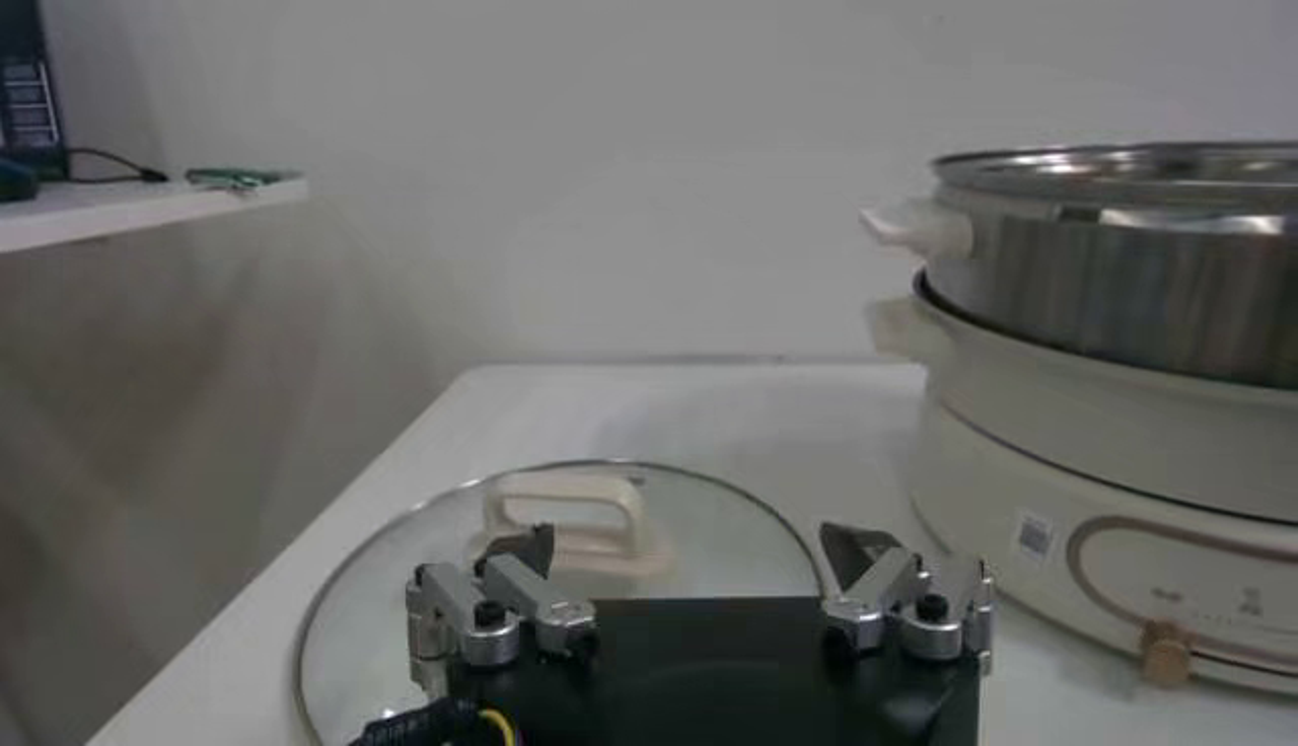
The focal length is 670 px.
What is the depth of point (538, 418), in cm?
60.6
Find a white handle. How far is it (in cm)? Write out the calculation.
Location: (921, 226)
Endpoints: (869, 229), (972, 229)
Span in pixels = 972 − 869 = 103 px
Physical span ≈ 4.9 cm
Distance = focal length × physical span / span in pixels = 670 × 4.9 / 103 = 31.9 cm
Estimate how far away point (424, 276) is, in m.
0.719
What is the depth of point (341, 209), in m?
0.701
